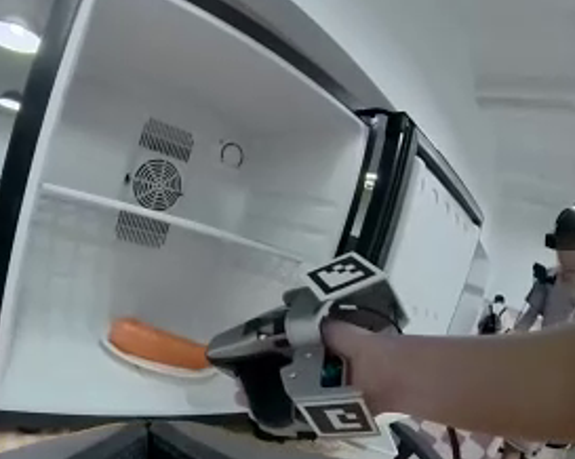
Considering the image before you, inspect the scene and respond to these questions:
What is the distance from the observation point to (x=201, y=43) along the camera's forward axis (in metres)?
0.285

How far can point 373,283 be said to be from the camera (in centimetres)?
27.9

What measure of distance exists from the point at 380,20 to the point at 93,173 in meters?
2.052

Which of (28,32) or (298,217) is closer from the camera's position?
(298,217)

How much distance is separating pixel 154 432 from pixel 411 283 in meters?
0.472

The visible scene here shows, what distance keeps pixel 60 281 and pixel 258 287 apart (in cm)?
29.4

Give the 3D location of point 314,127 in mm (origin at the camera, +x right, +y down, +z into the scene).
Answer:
(40, -134, 440)

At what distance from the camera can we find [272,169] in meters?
0.525

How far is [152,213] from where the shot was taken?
0.965ft

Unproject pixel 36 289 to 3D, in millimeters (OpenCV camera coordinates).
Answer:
(-325, 77, 325)

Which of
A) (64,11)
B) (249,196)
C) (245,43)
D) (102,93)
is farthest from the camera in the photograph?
(249,196)

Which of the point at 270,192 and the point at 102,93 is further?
the point at 270,192

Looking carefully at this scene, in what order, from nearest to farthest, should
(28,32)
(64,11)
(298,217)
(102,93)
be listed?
(64,11) < (102,93) < (298,217) < (28,32)

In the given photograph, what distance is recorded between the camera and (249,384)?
282 millimetres

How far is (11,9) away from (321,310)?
11.642ft

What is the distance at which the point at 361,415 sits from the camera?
213mm

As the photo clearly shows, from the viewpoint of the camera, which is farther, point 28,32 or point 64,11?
point 28,32

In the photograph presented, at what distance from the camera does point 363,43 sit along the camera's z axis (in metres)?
1.751

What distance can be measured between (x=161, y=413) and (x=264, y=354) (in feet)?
0.460

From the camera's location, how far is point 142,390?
12.30 inches

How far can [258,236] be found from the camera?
513 millimetres

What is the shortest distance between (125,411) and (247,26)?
403 mm

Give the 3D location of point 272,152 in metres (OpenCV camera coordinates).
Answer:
(-0.020, -0.124, 0.527)
